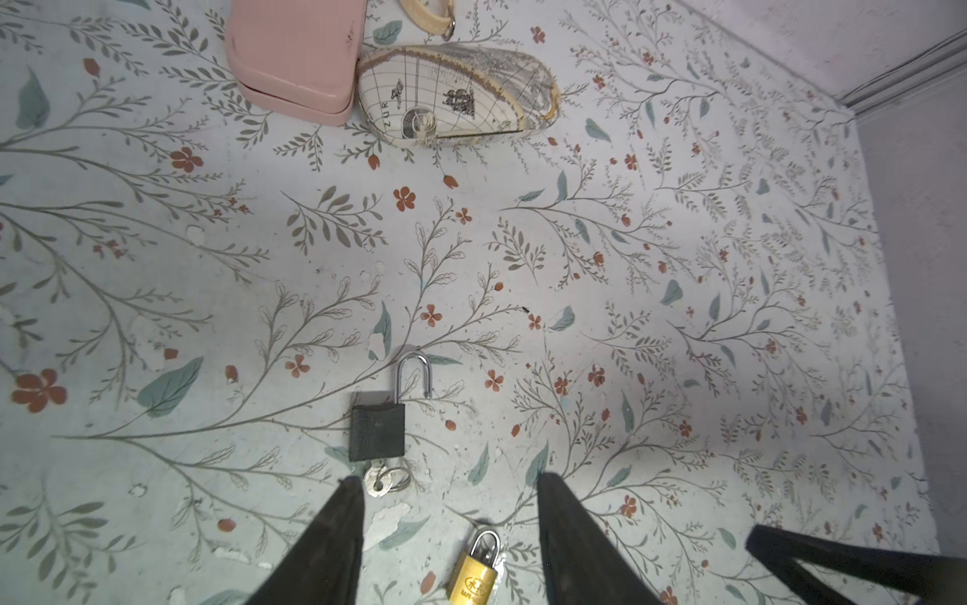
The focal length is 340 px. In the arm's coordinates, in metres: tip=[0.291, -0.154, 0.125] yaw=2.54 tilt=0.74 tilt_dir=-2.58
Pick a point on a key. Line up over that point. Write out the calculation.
Key: pixel (376, 481)
Going straight down, the gripper lands at: (385, 431)
Offset right in the image ≈ -0.003 m
Offset up in the image ≈ -0.026 m
Image right, in the arm's axes = (cos(yaw), sin(yaw)) = (cos(2.54), sin(2.54)) = (-0.824, 0.566)
Image up, in the arm's axes = (-sin(yaw), cos(yaw)) = (-0.566, -0.824)
Move = offset right · image right + offset up · image up = -0.003 · (-0.824, 0.566) + (-0.026) · (-0.566, -0.824) = (0.017, 0.020) m
Target = tip + move = (0.291, -0.154) + (0.017, 0.020) = (0.308, -0.134) m
Distance to move = √(0.017² + 0.020²) = 0.026 m
Already lined up (within 0.02 m)? 0.026 ≥ 0.02, so no
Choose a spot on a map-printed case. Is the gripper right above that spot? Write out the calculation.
Map-printed case: pixel (455, 94)
Going straight down, the gripper lands at: (385, 431)
Offset right in the image ≈ 0.034 m
Offset up in the image ≈ 0.201 m
Image right, in the arm's axes = (cos(yaw), sin(yaw)) = (cos(2.54), sin(2.54)) = (-0.824, 0.566)
Image up, in the arm's axes = (-sin(yaw), cos(yaw)) = (-0.566, -0.824)
Move = offset right · image right + offset up · image up = 0.034 · (-0.824, 0.566) + 0.201 · (-0.566, -0.824) = (-0.142, -0.146) m
Target = tip + move = (0.291, -0.154) + (-0.142, -0.146) = (0.149, -0.300) m
Distance to move = √((-0.142)² + (-0.146)²) = 0.204 m
Lined up (within 0.02 m)? 0.204 ≥ 0.02, so no
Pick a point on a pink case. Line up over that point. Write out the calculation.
Pink case: pixel (293, 52)
Going straight down, the gripper lands at: (385, 431)
Offset right in the image ≈ -0.064 m
Offset up in the image ≈ 0.204 m
Image right, in the arm's axes = (cos(yaw), sin(yaw)) = (cos(2.54), sin(2.54)) = (-0.824, 0.566)
Image up, in the arm's axes = (-sin(yaw), cos(yaw)) = (-0.566, -0.824)
Move = offset right · image right + offset up · image up = -0.064 · (-0.824, 0.566) + 0.204 · (-0.566, -0.824) = (-0.063, -0.204) m
Target = tip + move = (0.291, -0.154) + (-0.063, -0.204) = (0.228, -0.358) m
Distance to move = √((-0.063)² + (-0.204)²) = 0.214 m
Already lined up (within 0.02 m)? 0.214 ≥ 0.02, so no
